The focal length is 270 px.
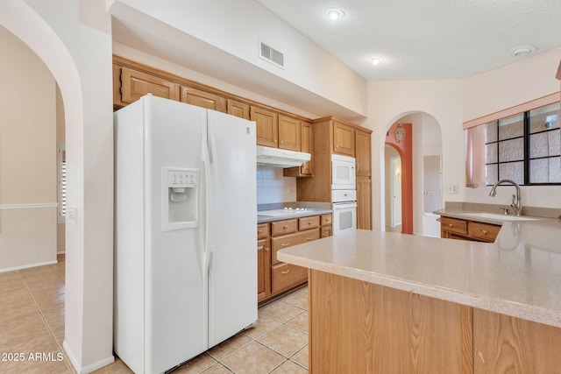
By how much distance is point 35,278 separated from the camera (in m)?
3.36

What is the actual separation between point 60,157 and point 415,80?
225 inches

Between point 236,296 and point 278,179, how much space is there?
5.93 ft

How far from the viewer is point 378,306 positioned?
0.94 m

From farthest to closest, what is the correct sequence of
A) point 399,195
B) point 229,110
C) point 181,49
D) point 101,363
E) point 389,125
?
point 399,195 > point 389,125 > point 229,110 > point 181,49 > point 101,363

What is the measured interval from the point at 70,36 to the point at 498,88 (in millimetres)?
4250

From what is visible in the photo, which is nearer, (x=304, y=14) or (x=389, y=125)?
(x=304, y=14)

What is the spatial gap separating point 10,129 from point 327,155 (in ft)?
14.7

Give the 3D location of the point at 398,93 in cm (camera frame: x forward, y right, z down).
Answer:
(397, 177, -141)

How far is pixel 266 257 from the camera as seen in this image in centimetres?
256

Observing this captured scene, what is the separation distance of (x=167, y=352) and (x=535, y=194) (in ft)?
12.0

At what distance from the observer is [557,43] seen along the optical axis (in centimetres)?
266

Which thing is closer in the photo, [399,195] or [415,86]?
[415,86]

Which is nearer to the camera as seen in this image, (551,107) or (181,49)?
(181,49)

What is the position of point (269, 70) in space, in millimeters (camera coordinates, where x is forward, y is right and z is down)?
(2602, -108, -1144)

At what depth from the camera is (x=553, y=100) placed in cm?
262

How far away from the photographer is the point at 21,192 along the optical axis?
12.7 feet

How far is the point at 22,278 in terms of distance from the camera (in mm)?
3357

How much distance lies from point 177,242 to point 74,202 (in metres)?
0.76

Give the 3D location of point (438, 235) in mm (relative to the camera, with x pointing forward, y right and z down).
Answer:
(5695, 3400, 1036)

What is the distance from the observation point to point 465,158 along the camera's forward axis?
3.53 meters

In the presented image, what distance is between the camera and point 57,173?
4.27 meters

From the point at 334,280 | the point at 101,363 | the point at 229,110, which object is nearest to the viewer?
the point at 334,280
